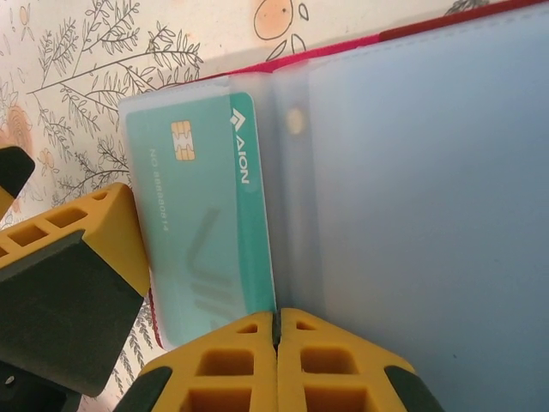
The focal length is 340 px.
Operator check: the teal credit card left or right of TCP? -> left
Say the depth of the teal credit card. Report lengths in millimetres. Just the number. -> 104
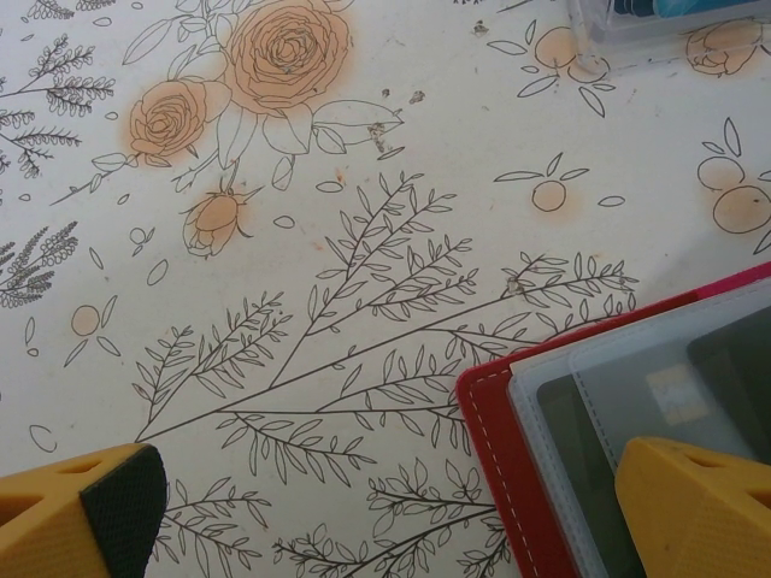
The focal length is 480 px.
Operator check: the credit cards @ (x=729, y=367) left or right of TCP? -> right
Say the depth of the credit cards @ (x=729, y=367). Report lengths in millimetres. Just the number. -> 96
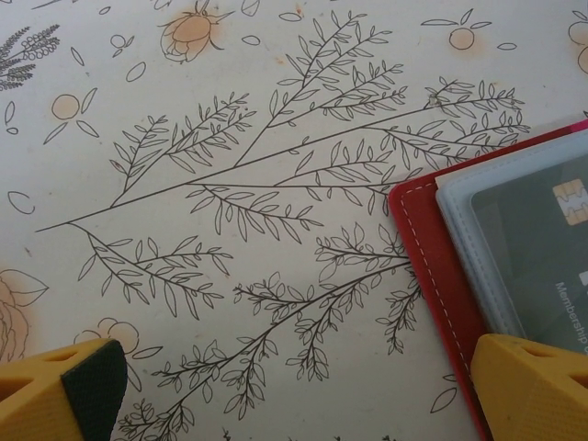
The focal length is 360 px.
Operator check: the flowered cloth @ (x=230, y=110) left or right of TCP? -> left
Say the depth of the flowered cloth @ (x=230, y=110). Report lengths in millimetres. Just the number. -> 117
